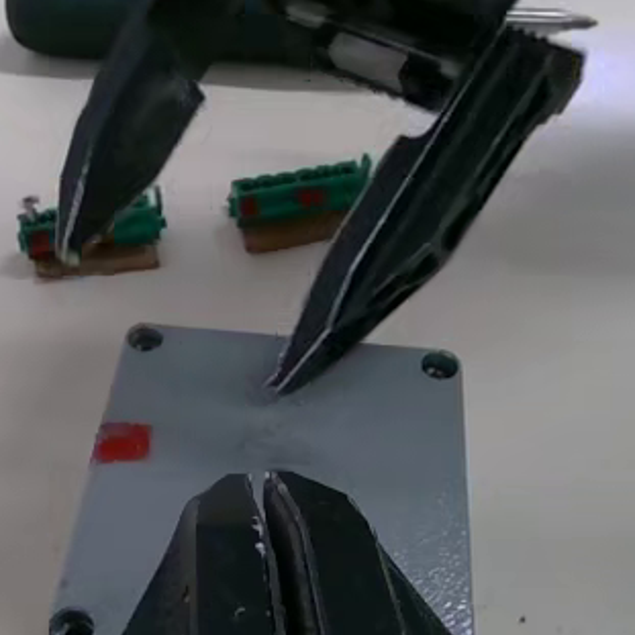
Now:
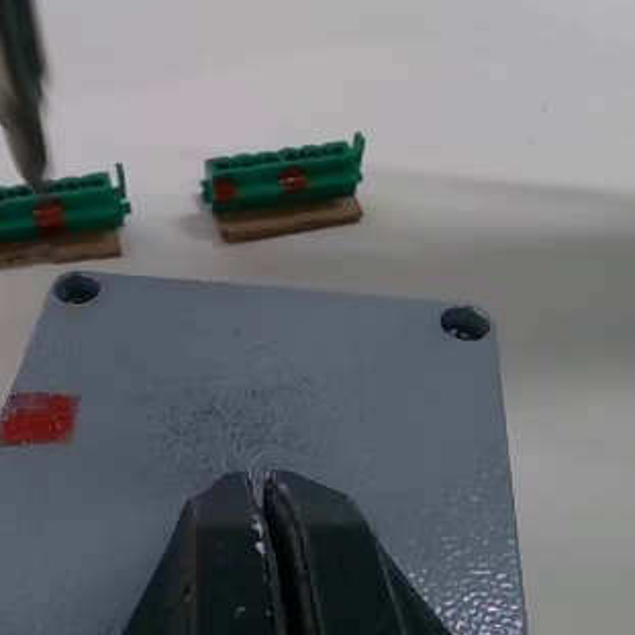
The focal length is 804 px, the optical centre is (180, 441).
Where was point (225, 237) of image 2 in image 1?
[249, 249]
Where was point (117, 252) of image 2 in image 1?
[156, 263]
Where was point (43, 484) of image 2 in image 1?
[108, 494]
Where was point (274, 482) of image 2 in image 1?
on the gripper
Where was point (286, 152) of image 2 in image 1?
[302, 172]
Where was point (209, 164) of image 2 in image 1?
[235, 184]
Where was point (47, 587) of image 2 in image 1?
[114, 570]
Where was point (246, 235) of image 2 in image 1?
[266, 247]
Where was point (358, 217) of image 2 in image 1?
hidden
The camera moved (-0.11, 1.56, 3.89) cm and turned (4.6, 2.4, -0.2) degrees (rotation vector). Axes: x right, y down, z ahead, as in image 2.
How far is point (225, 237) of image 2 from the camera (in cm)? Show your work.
Match in image 1: (249, 249)
Lens distortion: small
Without the rotation = (249, 249) rotated by (-4.6, -2.4, 0.2) degrees = (215, 317)
Parallax in y = 317 - 237 = 80 px
Pixels from centre = 317 - 441 = -124 px
Depth = (focal length * move down - pixels from centre * move ahead) / parallax = (804 * 1.56 - (-124) * 3.89) / 80 = (1254.24 - (-482.36)) / 80 = 1736.6 / 80 = 21.7 cm
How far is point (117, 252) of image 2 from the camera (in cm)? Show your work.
Match in image 1: (156, 263)
Lens distortion: small
Without the rotation = (156, 263) rotated by (-4.6, -2.4, 0.2) degrees = (123, 329)
Parallax in y = 329 - 252 = 77 px
Pixels from centre = 329 - 441 = -112 px
Depth = (focal length * move down - pixels from centre * move ahead) / parallax = (804 * 1.56 - (-112) * 3.89) / 77 = (1254.24 - (-435.68)) / 77 = 1689.92 / 77 = 21.9 cm
